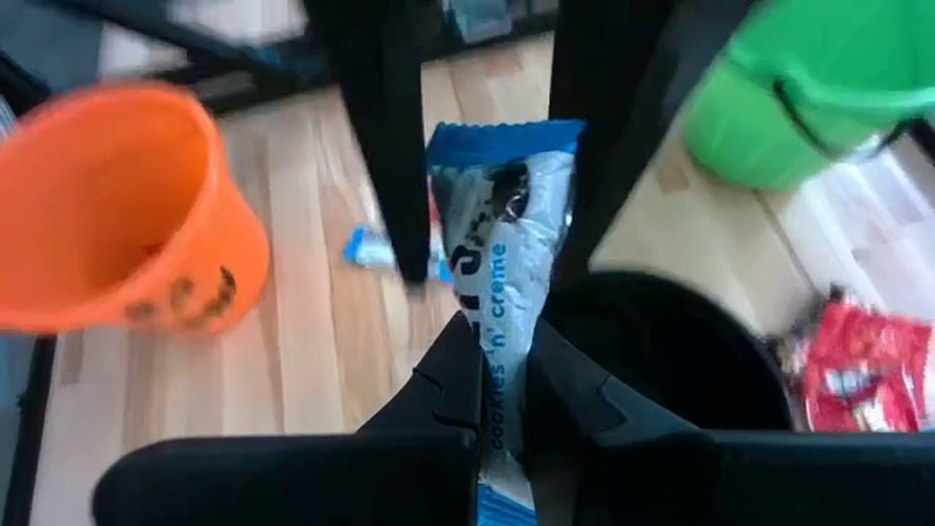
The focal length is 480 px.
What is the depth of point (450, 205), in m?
0.093
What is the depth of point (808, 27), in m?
0.360
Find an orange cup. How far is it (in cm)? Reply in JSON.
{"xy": [135, 250], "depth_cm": 37.6}
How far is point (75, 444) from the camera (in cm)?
35.4
